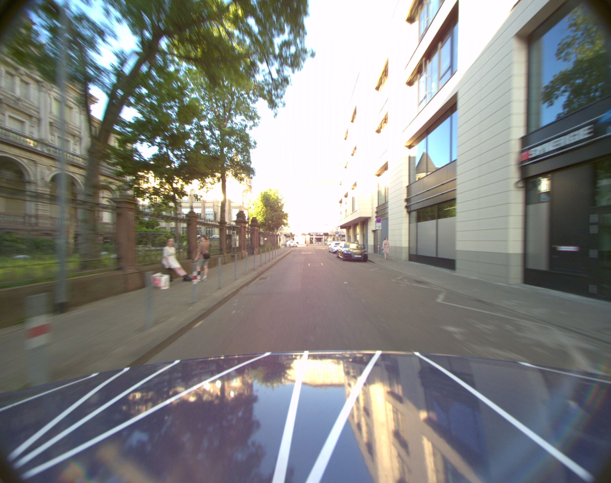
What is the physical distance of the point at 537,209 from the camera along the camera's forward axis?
6.82m

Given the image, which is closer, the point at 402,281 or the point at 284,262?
the point at 402,281

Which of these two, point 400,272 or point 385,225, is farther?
point 385,225

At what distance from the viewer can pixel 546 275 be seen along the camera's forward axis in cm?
654

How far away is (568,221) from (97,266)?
12.3 metres

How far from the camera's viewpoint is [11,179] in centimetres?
1793

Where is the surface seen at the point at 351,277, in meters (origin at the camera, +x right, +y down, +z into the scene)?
(2.02, 1.52, 9.63)

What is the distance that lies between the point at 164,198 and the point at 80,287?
21.7 ft

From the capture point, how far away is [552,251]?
253 inches

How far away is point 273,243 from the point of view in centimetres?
3113

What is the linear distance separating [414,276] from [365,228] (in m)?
16.2

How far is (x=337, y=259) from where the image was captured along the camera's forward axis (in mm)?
18649

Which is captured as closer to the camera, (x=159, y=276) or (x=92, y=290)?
(x=92, y=290)

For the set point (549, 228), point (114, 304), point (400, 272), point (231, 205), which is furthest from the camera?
point (231, 205)

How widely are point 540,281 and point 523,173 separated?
11.6ft

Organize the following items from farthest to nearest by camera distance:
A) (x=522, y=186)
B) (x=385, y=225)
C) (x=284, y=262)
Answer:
(x=385, y=225) > (x=284, y=262) > (x=522, y=186)

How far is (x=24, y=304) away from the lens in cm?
363

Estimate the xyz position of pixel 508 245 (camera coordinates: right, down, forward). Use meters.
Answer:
(6.86, 0.04, 7.30)

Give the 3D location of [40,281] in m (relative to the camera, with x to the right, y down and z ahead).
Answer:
(-5.91, 0.83, 4.77)

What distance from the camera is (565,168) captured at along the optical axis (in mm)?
5979

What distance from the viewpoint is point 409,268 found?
12.6 meters

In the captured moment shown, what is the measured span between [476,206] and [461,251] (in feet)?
6.64

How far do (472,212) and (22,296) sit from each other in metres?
13.0
